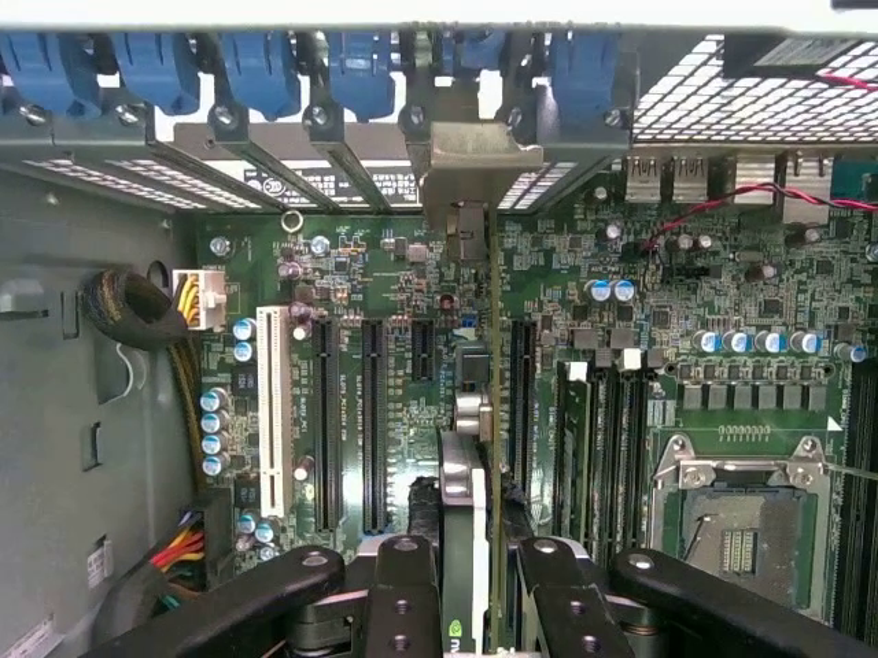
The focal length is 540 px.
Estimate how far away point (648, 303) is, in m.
0.223
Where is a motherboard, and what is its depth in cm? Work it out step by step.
Location: (681, 376)
Opposite edges: (204, 352), (866, 410)
Size in the image = √((866 − 204)² + (410 − 352)²) = 665 px
Physical size ≈ 27.9 cm
Distance from the camera = focal length × physical size ÷ size in the image = 540 × 27.9 ÷ 665 = 22.7 cm
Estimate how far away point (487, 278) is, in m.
0.223
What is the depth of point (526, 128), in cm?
11.4
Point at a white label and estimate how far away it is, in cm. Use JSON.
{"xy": [797, 51], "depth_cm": 8.4}
